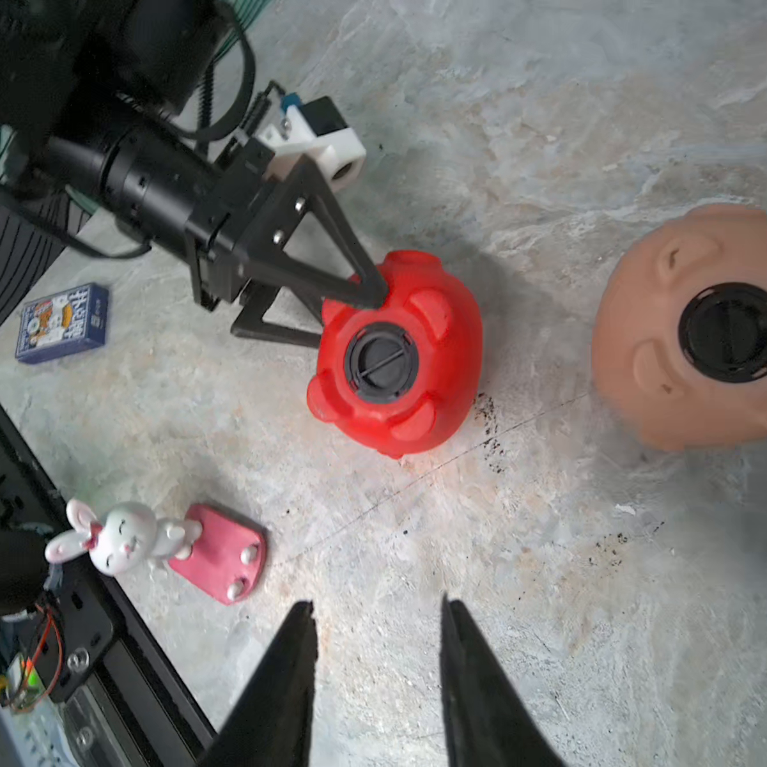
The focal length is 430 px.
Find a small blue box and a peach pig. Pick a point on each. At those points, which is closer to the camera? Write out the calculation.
Small blue box: pixel (62, 325), depth ≈ 42.9 cm
Peach pig: pixel (674, 410), depth ≈ 21.0 cm
Depths: 21.0 < 42.9
Closer to the camera: peach pig
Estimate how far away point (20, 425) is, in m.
0.43
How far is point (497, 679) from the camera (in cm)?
7.2
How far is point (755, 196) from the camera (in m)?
0.31
